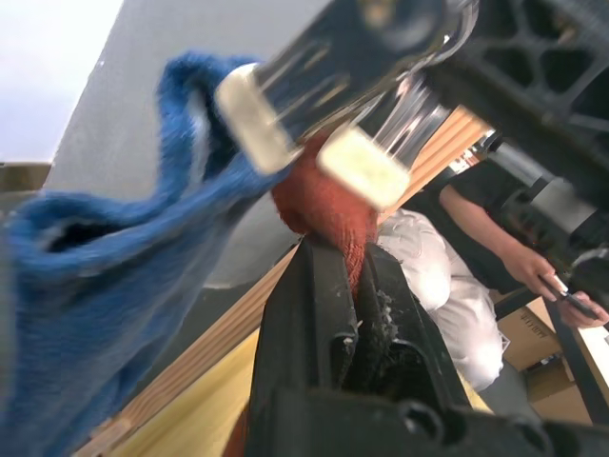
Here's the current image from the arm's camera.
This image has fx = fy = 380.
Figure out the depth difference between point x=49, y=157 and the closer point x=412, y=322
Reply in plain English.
Point x=49, y=157 sits deeper in the scene than point x=412, y=322, by 79.9 centimeters.
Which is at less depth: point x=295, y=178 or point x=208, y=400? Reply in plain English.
In the comparison between point x=295, y=178 and point x=208, y=400, the closer to the camera is point x=295, y=178.
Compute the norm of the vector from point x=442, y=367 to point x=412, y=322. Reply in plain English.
The vector from point x=442, y=367 to point x=412, y=322 has a length of 0.9 centimeters.
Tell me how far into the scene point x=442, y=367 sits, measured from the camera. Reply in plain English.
Measured from the camera, point x=442, y=367 is 6.3 centimeters away.
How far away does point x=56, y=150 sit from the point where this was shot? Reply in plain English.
Relative to the camera, point x=56, y=150 sits at a depth of 87.0 centimeters.
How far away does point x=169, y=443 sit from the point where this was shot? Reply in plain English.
In camera coordinates, point x=169, y=443 has a depth of 25.4 centimeters.
